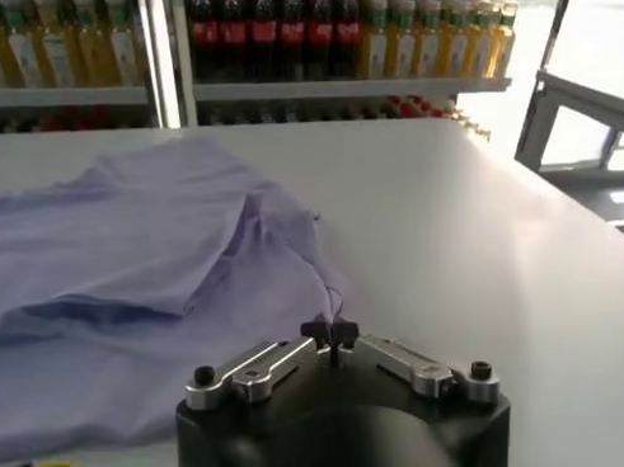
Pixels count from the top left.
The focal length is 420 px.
### Find the depth of the surface at (561, 449).
21.7 cm

### Find the depth of the surface at (160, 142).
55.2 cm

### Find the depth of the surface at (64, 65).
98.8 cm

### Find the depth of the surface at (20, 89).
98.3 cm

